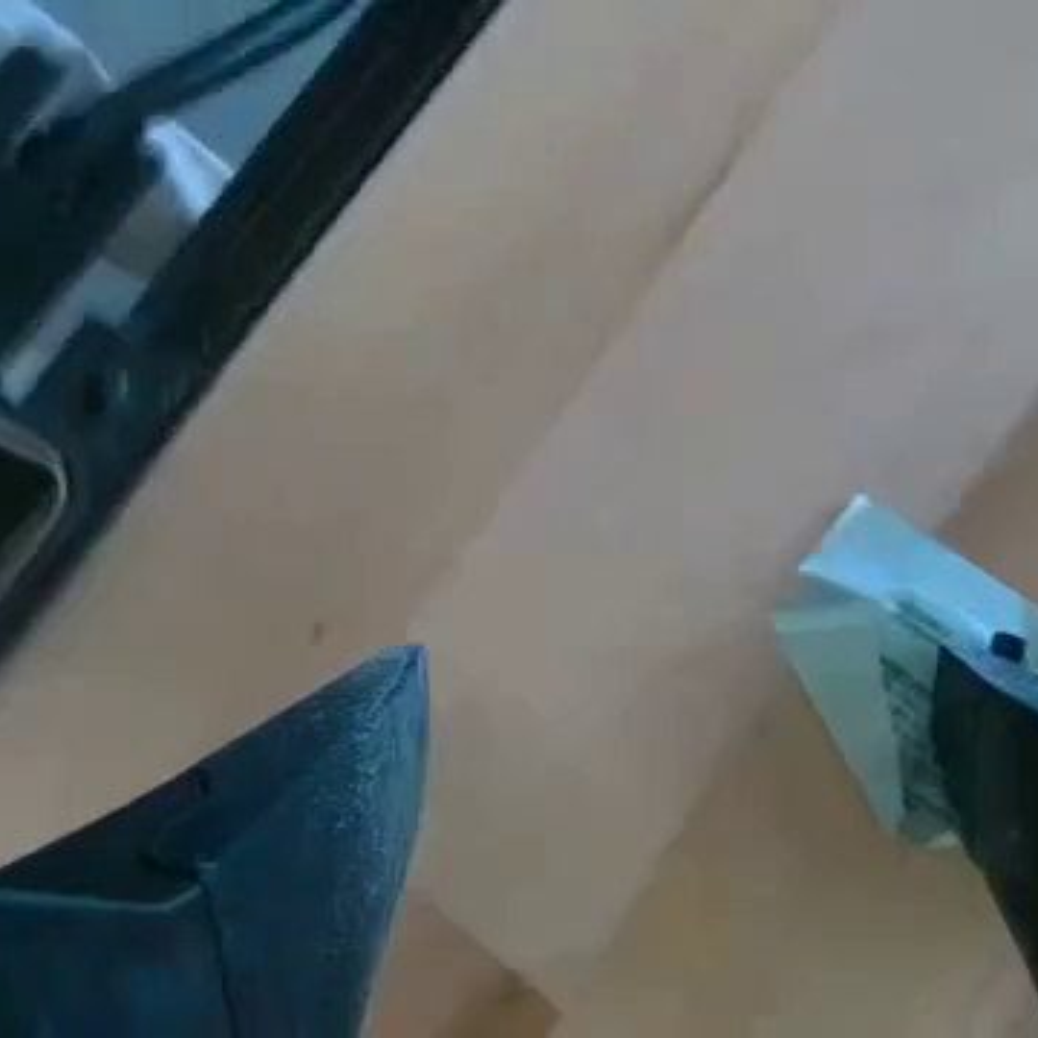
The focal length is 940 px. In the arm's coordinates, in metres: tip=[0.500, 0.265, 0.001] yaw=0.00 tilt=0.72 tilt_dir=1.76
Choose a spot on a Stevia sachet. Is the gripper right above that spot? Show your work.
Stevia sachet: at (912, 687)
Going straight down, the gripper lands at: (694, 681)
Gap right in the image ≈ 0.022 m
Gap up in the image ≈ -0.003 m
Image right, in the arm's axes = (cos(yaw), sin(yaw)) = (cos(0.00), sin(0.00)) = (1.000, 0.000)
Image up, in the arm's axes = (-sin(yaw), cos(yaw)) = (0.000, 1.000)
Move = gap right · image right + gap up · image up = 0.022 · (1.000, 0.000) + (-0.003) · (0.000, 1.000) = (0.022, -0.003) m
Goal = tip + move = (0.500, 0.265) + (0.022, -0.003) = (0.522, 0.262) m
Distance to move = √(0.022² + (-0.003)²) = 0.022 m
Lined up (within 0.02 m)? 0.022 ≥ 0.02, so no
